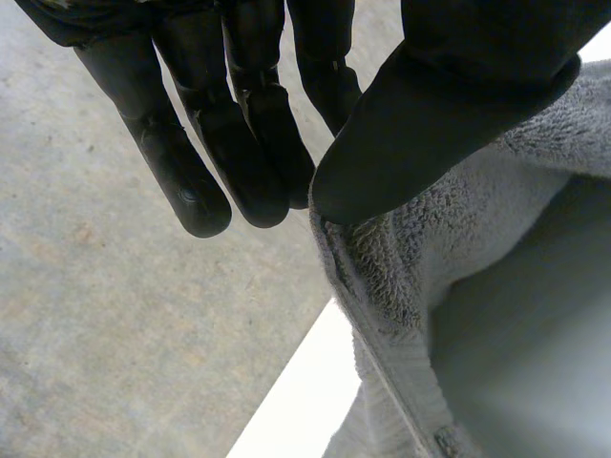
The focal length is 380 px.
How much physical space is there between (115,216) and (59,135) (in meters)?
0.15

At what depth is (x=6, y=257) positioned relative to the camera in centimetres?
56.2

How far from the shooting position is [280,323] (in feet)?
2.25

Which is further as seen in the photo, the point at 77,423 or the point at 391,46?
the point at 391,46

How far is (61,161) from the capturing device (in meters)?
0.60

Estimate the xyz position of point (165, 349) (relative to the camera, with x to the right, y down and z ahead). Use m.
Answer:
(-0.235, 0.196, 0.622)

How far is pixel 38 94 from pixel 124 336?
410 millimetres

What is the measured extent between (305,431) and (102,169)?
0.51 meters

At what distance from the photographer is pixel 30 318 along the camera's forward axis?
0.57 metres

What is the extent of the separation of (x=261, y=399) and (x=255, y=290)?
19.2 cm

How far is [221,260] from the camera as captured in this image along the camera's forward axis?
2.174ft

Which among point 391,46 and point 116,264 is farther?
point 391,46

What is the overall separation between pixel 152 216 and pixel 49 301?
0.658 feet

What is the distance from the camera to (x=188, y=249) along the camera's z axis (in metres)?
0.65

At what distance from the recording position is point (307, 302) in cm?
70.4

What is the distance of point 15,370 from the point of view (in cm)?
55.5

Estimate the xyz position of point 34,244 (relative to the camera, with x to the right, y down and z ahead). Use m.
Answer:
(-0.421, 0.019, 0.575)

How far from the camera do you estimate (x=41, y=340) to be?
1.863 feet

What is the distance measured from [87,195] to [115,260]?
11.4 centimetres

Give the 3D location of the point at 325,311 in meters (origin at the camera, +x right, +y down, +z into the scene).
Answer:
(0.035, 0.148, 0.699)

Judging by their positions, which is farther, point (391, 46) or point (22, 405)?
point (391, 46)
